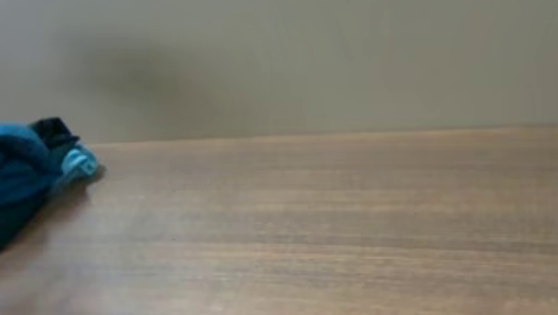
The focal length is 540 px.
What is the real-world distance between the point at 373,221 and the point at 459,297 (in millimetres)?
123

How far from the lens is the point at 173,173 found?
659 millimetres

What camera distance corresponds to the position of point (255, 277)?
43.7 cm

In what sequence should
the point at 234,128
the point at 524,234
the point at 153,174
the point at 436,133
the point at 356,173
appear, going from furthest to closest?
the point at 234,128, the point at 153,174, the point at 436,133, the point at 356,173, the point at 524,234

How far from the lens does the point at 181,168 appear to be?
668 mm

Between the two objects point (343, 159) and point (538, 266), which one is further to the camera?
point (343, 159)

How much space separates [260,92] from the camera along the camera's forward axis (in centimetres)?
67.3

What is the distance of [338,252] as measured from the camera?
0.440 meters

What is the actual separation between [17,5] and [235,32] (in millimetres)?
308

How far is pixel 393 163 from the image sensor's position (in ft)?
1.817

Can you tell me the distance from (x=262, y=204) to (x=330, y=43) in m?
0.201

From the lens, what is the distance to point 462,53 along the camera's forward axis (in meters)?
0.552

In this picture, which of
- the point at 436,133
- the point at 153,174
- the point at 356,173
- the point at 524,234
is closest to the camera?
the point at 524,234

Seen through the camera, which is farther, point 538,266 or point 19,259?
point 19,259

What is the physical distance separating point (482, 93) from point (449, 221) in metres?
0.194

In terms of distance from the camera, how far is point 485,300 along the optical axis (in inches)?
13.81

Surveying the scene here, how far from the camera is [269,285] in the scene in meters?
0.424

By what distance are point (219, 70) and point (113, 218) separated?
216 mm

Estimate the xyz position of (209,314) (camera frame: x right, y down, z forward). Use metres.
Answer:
(-0.050, 0.116, 0.411)

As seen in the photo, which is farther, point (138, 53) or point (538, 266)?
point (138, 53)

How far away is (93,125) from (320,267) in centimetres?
49.8

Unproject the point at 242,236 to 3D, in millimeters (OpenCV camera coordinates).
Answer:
(-31, 71, 496)

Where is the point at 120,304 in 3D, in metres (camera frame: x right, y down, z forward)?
(-0.124, 0.116, 0.450)
